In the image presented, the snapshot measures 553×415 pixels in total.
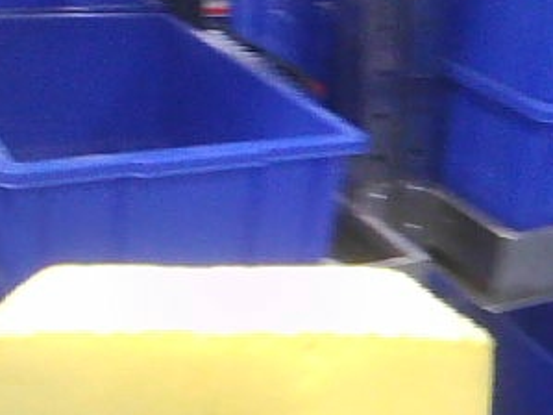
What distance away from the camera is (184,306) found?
91 millimetres

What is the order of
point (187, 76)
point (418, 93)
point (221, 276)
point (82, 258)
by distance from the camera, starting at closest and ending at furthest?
1. point (221, 276)
2. point (82, 258)
3. point (418, 93)
4. point (187, 76)

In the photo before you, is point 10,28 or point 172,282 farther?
point 10,28

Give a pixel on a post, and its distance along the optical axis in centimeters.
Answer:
(380, 19), 100.0 centimeters

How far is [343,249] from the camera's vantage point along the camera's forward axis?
41.66 inches

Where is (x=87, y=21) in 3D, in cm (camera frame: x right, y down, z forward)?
(-26.4, -25.9, 128.5)

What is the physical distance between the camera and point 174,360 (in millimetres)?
82

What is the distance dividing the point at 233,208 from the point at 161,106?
0.509m

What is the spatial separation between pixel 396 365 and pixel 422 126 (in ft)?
3.260

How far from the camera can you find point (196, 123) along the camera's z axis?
1221 millimetres

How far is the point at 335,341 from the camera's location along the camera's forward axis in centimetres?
8.5

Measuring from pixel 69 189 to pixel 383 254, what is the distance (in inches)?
15.69

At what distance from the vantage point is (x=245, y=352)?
8.4 cm

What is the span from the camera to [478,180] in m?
1.060

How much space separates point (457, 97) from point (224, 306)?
3.162 feet

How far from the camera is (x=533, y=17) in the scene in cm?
92.9

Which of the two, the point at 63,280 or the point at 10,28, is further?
the point at 10,28

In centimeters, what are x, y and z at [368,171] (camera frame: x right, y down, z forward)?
(10.6, -4.1, 106.1)
